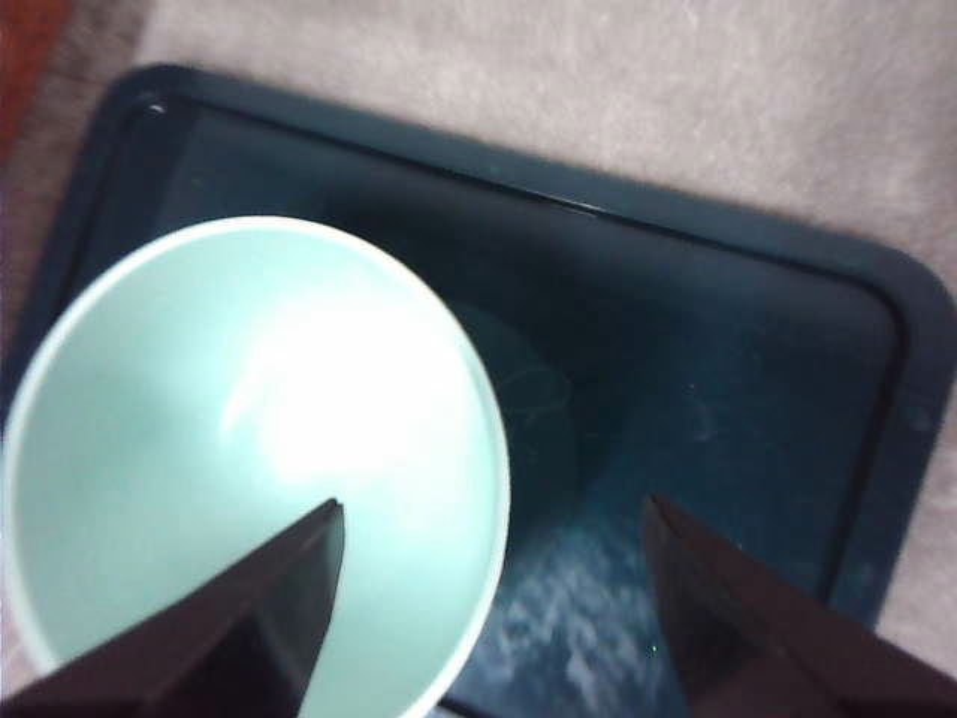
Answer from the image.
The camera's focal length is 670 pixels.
Gripper needs to go left or right to reach the pale green bowl at (257, 370)?
Answer: left
Give the depth of the pale green bowl at (257, 370) relative to the camera.
Answer: roughly 0.197 meters
